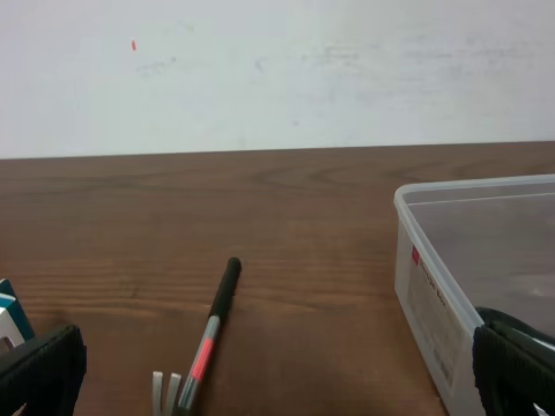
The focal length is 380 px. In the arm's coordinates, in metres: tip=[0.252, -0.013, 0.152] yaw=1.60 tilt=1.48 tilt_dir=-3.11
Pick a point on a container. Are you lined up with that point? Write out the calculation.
Container: pixel (530, 246)
Where the gripper would land if lowered vertically: below the image
Error right in the image ≈ 0.218 m
Error up in the image ≈ 0.210 m
Image right, in the arm's axes = (cos(yaw), sin(yaw)) = (cos(1.60), sin(1.60)) = (-0.029, 1.000)
Image up, in the arm's axes = (-sin(yaw), cos(yaw)) = (-1.000, -0.029)
Move = error right × image right + error up × image up = 0.218 × (-0.029, 1.000) + 0.210 × (-1.000, -0.029) = (-0.216, 0.212) m
Goal = tip + move = (0.252, -0.013) + (-0.216, 0.212) = (0.036, 0.199) m
Distance to move = √((-0.216)² + 0.212²) = 0.303 m
Lined up (within 0.02 m)? 0.303 ≥ 0.02, so no
